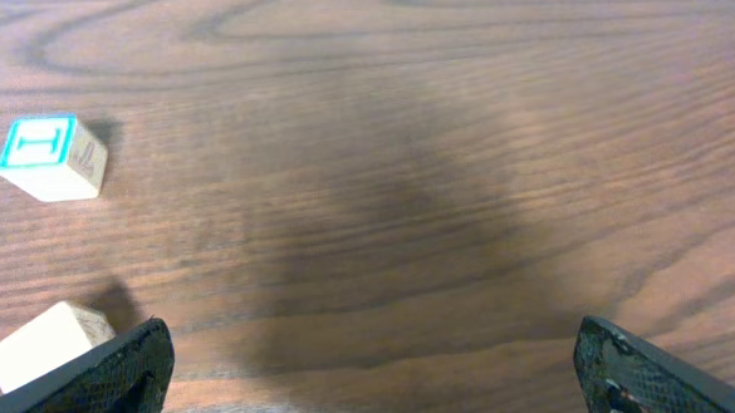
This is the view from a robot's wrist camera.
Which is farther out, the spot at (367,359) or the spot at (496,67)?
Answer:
the spot at (496,67)
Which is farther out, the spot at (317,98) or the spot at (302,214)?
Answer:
the spot at (317,98)
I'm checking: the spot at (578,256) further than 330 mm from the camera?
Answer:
no
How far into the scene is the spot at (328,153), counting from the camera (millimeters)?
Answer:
231 mm
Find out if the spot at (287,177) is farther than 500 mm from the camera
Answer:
no
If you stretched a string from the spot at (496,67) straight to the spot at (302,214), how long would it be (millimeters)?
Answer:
160 mm
